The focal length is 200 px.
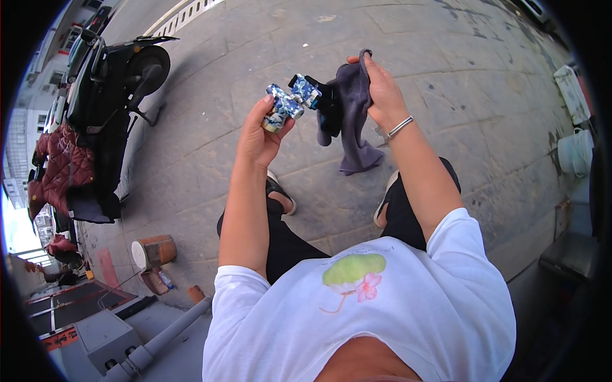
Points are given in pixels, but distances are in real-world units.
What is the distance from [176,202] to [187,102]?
0.60m

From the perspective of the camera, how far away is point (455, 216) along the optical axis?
0.798 ft

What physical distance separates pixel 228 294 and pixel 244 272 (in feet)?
0.19

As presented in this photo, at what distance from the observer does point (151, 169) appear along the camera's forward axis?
1.02 m

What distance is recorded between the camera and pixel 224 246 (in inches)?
12.34

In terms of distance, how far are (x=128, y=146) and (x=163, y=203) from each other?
760mm

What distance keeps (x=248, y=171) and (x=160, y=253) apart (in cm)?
98.3

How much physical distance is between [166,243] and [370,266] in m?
1.11

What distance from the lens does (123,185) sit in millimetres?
1105

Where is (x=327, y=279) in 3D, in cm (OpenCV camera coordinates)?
(3.6, 13.7, 28.2)

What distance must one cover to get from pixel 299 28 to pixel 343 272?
1.19 metres

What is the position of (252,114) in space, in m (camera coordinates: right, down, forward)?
(-0.077, -0.114, 0.269)

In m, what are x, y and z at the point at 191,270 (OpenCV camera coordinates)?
(-0.682, 0.479, 0.978)

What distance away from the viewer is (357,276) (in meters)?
0.28

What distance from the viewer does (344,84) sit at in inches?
11.13

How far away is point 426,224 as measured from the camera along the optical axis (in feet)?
0.97

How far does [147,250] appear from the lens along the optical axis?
0.77 metres

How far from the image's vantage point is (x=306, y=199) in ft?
2.65
